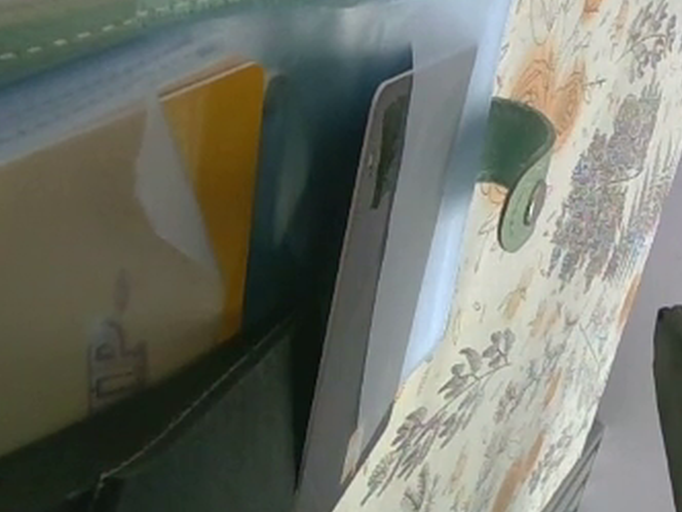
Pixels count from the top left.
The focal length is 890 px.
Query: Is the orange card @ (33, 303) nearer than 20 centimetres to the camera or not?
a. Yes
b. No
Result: a
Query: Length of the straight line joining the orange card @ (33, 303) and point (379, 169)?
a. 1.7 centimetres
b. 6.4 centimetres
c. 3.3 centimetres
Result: b
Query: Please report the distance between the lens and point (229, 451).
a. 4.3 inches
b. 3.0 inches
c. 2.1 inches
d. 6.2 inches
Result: a
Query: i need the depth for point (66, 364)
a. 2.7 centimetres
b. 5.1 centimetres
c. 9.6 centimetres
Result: c
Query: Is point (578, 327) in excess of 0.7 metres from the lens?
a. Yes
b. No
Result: b
